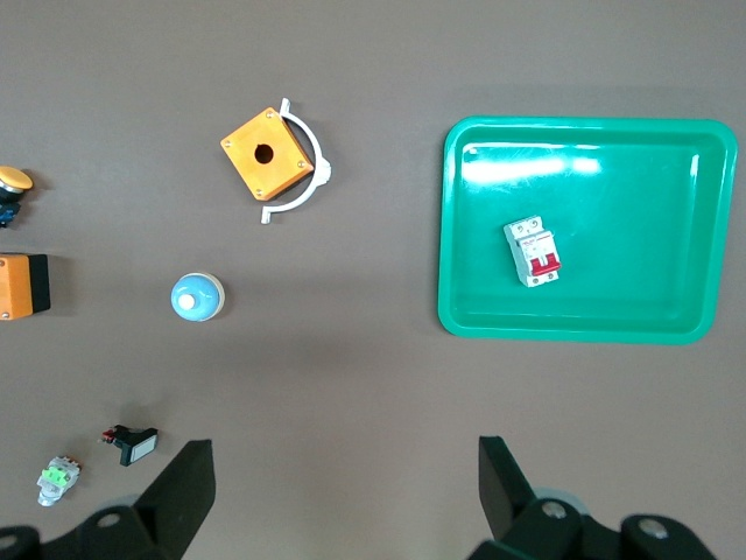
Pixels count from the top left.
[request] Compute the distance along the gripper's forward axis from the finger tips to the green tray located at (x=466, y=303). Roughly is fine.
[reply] About 41cm.
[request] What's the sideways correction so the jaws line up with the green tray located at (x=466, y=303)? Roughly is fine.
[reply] Right by 13cm.
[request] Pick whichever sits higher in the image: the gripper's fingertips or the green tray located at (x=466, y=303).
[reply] The green tray located at (x=466, y=303).
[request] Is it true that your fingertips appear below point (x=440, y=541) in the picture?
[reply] No.
